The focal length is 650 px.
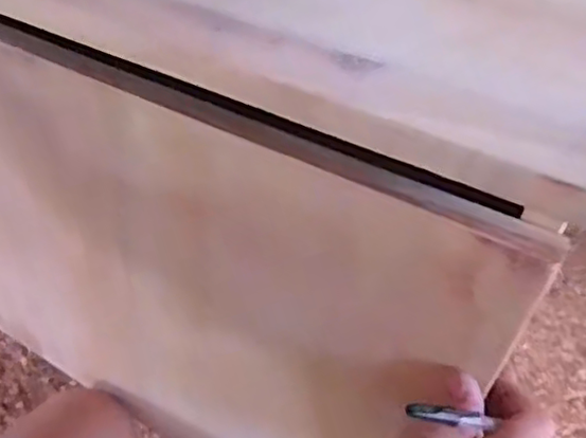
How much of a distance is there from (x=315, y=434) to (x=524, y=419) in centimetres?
20.4

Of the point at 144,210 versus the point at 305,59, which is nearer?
the point at 305,59

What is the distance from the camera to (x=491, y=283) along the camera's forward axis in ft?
1.21

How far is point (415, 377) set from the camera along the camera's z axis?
0.45 meters

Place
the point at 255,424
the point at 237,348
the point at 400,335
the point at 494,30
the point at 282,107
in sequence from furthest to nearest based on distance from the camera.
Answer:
1. the point at 255,424
2. the point at 237,348
3. the point at 400,335
4. the point at 494,30
5. the point at 282,107

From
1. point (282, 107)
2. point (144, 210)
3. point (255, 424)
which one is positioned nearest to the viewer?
point (282, 107)

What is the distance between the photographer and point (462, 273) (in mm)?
378

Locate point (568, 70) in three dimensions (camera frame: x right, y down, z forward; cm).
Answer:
(13.6, -7.6, 35.2)

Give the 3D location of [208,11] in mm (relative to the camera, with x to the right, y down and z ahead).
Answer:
(-50, -121, 370)

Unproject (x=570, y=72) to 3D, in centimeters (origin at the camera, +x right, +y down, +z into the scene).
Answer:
(13.6, -7.4, 35.2)

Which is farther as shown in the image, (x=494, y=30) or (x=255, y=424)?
(x=255, y=424)

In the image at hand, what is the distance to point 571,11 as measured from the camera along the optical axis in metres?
0.40

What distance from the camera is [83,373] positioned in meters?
0.73

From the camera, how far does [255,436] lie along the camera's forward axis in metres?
0.63

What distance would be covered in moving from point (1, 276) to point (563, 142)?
2.018 feet

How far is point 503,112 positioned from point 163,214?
0.26 meters

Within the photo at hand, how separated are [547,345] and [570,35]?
0.82 metres

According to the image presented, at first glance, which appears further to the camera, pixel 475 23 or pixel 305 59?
pixel 475 23

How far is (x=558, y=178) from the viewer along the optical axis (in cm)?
29.3

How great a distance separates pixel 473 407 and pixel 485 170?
17.7 cm

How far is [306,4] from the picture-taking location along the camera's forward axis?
0.38 m

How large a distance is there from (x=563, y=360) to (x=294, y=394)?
67.5 centimetres

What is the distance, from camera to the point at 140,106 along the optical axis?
1.371 feet
